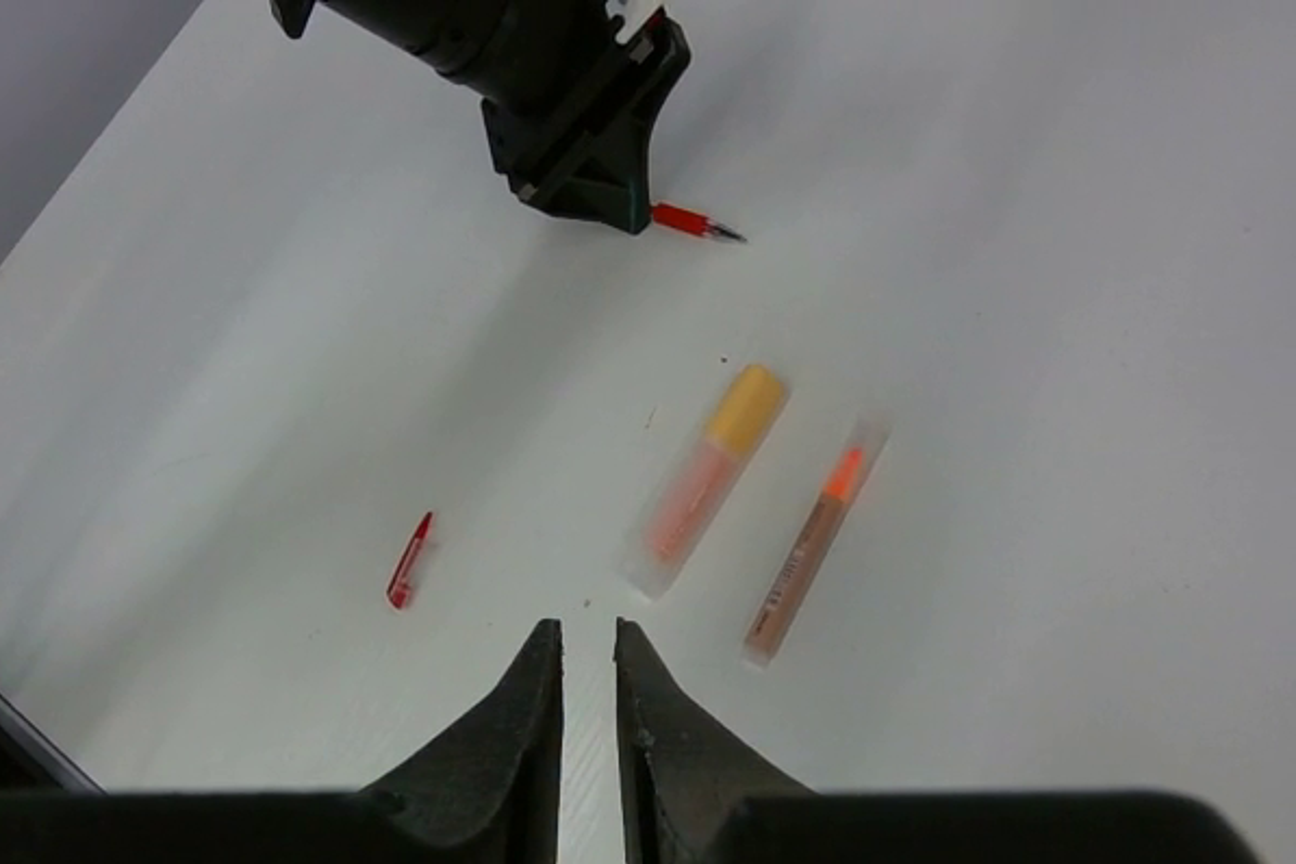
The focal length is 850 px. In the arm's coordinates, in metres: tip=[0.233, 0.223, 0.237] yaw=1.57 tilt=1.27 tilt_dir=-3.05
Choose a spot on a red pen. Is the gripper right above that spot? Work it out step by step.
Red pen: at (400, 591)
Where the gripper would land: (750, 773)
Gap right in the picture: about -0.166 m
Gap up in the picture: about 0.094 m
Picture right, in the arm's axes = (cos(yaw), sin(yaw)) = (cos(1.57), sin(1.57)) = (0.001, 1.000)
Picture up, in the arm's axes = (-sin(yaw), cos(yaw)) = (-1.000, 0.001)
Move = gap right * picture right + gap up * picture up = -0.166 * (0.001, 1.000) + 0.094 * (-1.000, 0.001) = (-0.094, -0.166) m
Goal = tip + move = (0.233, 0.223) + (-0.094, -0.166) = (0.139, 0.057) m
Length of the move = sqrt((-0.094)^2 + (-0.166)^2) = 0.191 m
Lined up (within 0.02 m)? 0.191 >= 0.02, so no
